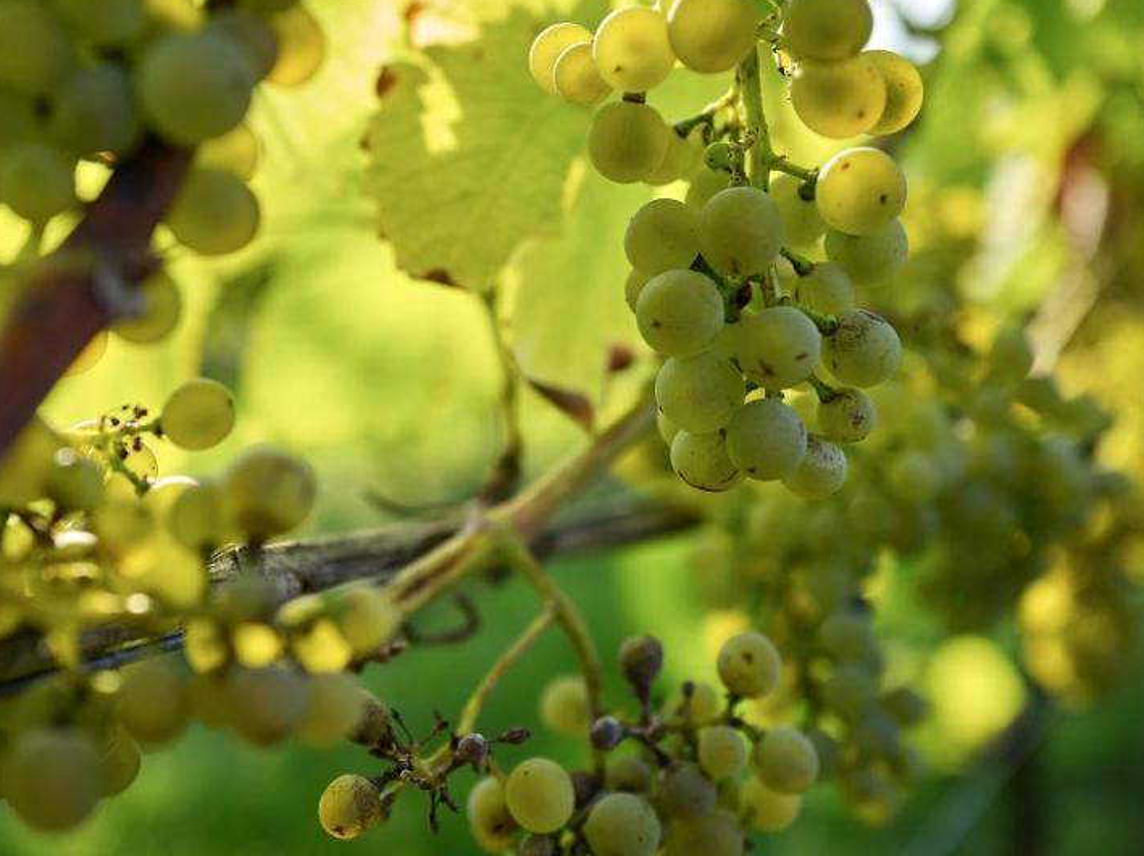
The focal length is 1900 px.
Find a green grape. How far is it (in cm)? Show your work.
Position in the image: (196, 84)
Opposite edges: (149, 128), (236, 44)
Size in pixels = sqrt((236 - 149)^2 + (128 - 44)^2) = 121 px
Real size: about 1.4 cm
Depth = focal length * real size / size in pixels = 1900 * 1.4 / 121 = 22.0 cm
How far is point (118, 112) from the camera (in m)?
0.225
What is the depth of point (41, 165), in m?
0.228
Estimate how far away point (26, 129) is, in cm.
23.3
